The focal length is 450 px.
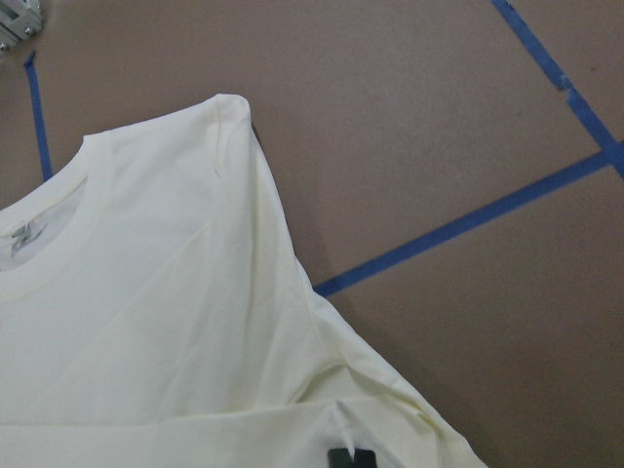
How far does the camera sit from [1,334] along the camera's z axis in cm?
36.8

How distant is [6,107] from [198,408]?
0.37 m

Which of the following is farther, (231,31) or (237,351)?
(231,31)

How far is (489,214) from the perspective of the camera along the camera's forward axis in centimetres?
28.8

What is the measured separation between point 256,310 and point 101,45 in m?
0.32

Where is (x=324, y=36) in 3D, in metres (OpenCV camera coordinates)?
(0.009, -0.160, 0.367)

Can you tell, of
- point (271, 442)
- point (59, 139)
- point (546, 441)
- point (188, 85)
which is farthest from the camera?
point (59, 139)

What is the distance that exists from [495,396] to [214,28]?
367mm

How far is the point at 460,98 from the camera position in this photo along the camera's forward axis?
0.32 metres

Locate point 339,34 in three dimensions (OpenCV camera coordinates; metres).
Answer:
(0.021, -0.160, 0.364)

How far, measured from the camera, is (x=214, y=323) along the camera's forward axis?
310mm

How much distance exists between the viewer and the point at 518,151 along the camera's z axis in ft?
0.97

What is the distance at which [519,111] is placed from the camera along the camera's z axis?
30.3 centimetres

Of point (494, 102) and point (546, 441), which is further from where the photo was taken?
point (494, 102)

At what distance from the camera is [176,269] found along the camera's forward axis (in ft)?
1.12

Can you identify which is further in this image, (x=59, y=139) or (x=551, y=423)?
(x=59, y=139)

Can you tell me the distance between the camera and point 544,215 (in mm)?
279

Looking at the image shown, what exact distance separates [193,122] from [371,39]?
0.16 m

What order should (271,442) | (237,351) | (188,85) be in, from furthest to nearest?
(188,85)
(237,351)
(271,442)

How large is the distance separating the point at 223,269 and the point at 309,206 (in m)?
0.08

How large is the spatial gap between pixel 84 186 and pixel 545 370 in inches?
14.83

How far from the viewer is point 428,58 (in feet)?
1.10

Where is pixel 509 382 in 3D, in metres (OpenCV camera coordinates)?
(0.112, 0.086, 0.257)
